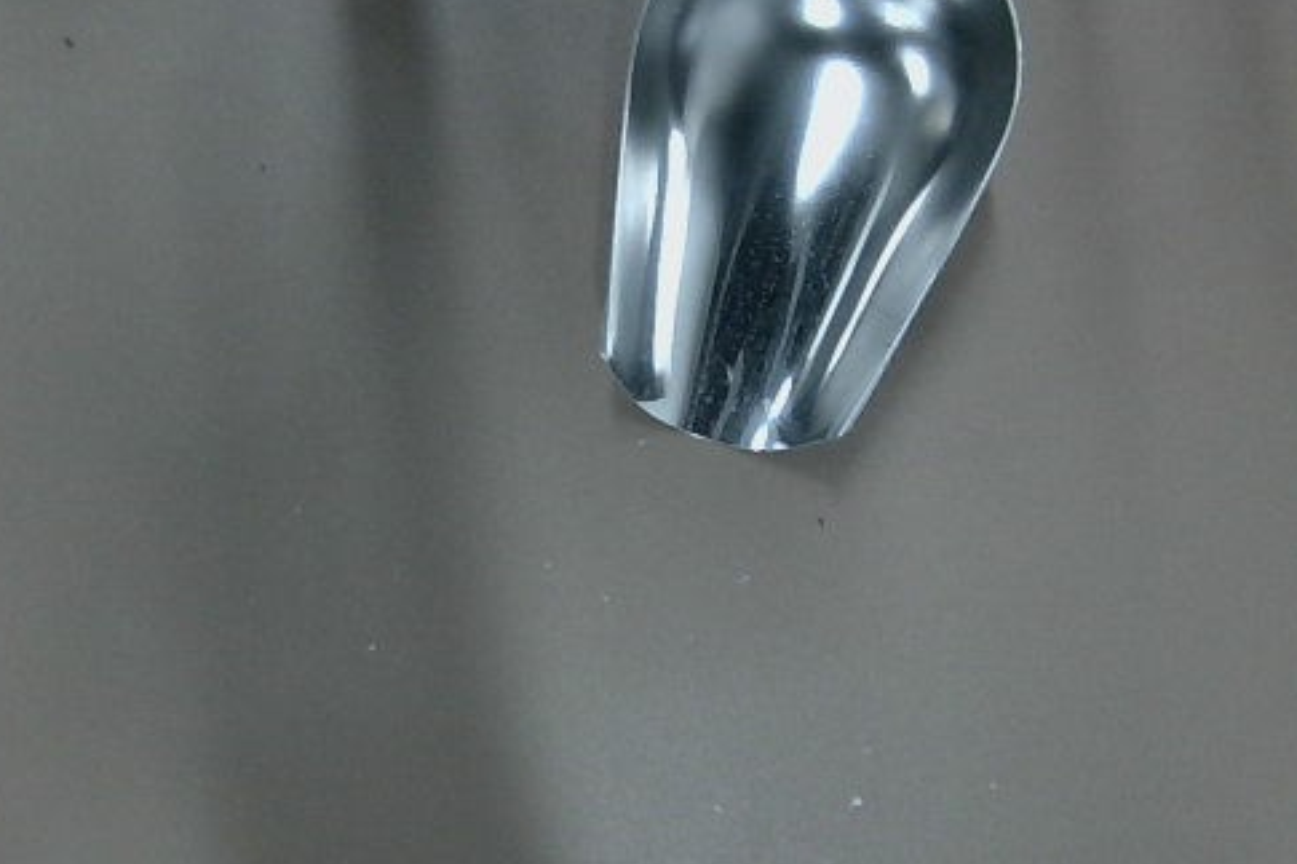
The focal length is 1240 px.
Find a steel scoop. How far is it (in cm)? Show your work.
Location: (808, 201)
Edge pixels: (629, 68), (1004, 143)
Apparent size = √((1004 - 629)² + (143 - 68)²) = 382 px
Physical size ≈ 9.9 cm
Depth = focal length · physical size / apparent size = 1240 · 9.9 / 382 = 32.1 cm
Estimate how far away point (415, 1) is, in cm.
34.9
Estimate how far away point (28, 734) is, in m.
0.347
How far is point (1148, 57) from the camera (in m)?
0.350
